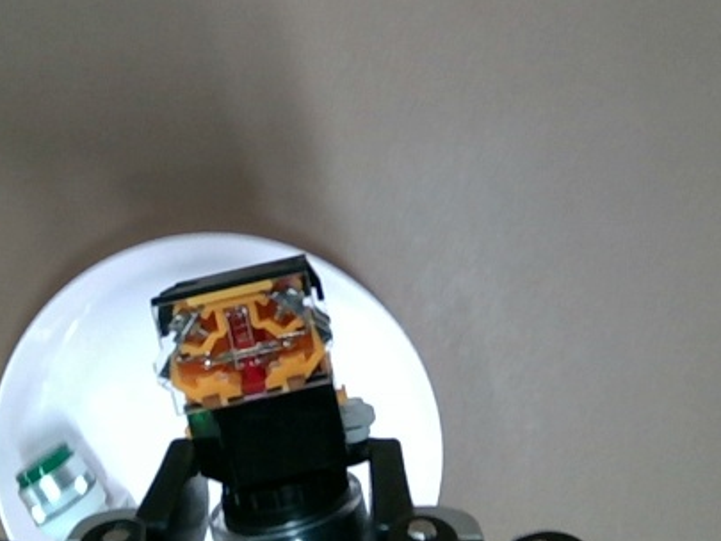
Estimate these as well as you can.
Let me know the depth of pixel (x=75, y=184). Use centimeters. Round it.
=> 28
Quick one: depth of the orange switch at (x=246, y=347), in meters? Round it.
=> 0.14
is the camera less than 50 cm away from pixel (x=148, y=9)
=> Yes
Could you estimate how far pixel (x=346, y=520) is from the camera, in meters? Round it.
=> 0.14
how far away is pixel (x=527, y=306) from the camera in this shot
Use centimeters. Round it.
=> 30
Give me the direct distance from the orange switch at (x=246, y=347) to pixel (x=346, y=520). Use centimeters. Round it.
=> 4
